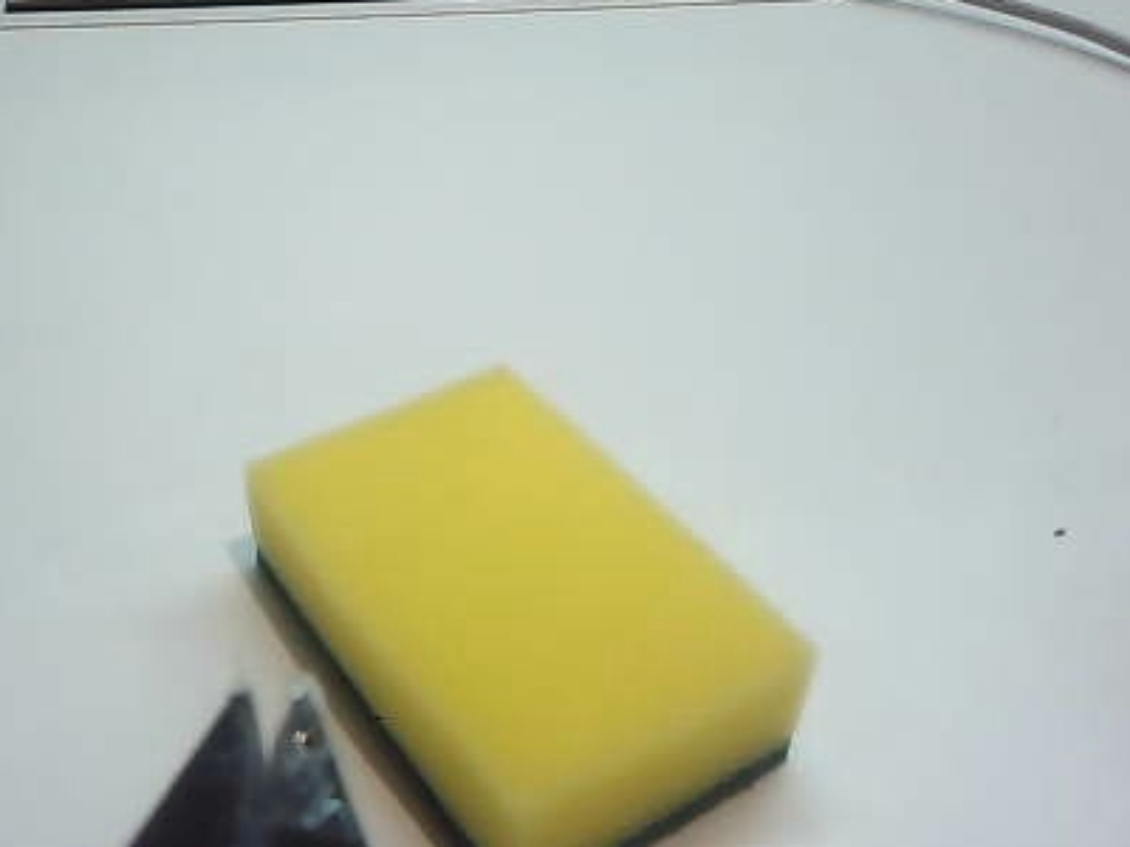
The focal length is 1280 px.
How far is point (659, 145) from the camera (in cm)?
48.1
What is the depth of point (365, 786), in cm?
25.4
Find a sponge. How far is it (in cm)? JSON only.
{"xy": [580, 679], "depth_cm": 23.8}
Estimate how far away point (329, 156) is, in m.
0.470
